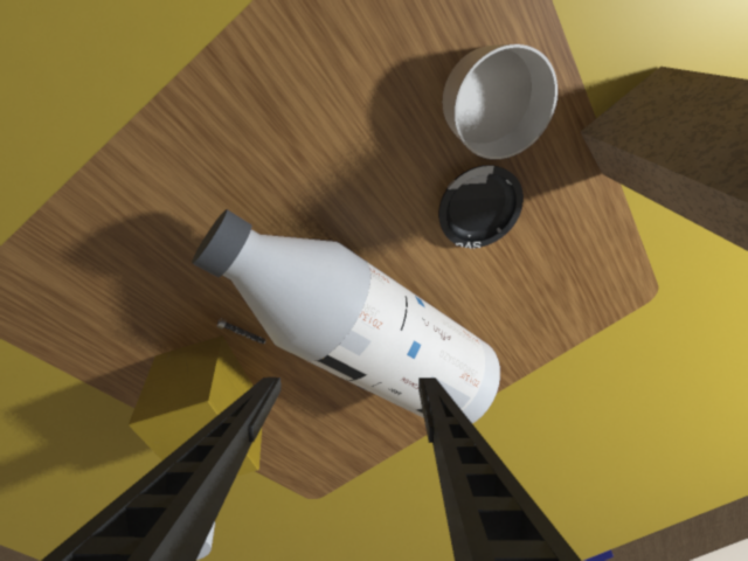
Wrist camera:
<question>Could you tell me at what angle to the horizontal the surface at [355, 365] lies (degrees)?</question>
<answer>11</answer>
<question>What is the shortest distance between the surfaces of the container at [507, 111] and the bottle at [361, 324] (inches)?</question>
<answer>3.0</answer>
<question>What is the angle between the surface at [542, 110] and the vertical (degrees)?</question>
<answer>4</answer>
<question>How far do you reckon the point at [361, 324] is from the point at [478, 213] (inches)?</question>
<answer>4.0</answer>
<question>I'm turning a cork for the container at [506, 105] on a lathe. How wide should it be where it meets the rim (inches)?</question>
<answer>1.8</answer>
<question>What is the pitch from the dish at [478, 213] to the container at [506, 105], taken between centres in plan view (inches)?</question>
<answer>2.3</answer>
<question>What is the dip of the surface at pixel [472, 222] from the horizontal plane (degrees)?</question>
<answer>0</answer>
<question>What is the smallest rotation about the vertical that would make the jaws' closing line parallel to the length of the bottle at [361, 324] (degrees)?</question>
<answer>42</answer>
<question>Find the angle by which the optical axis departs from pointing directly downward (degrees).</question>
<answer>34</answer>
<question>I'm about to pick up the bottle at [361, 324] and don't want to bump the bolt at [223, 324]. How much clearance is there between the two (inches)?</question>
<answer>1.3</answer>
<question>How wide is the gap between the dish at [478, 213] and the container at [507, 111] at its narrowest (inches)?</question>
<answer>0.4</answer>
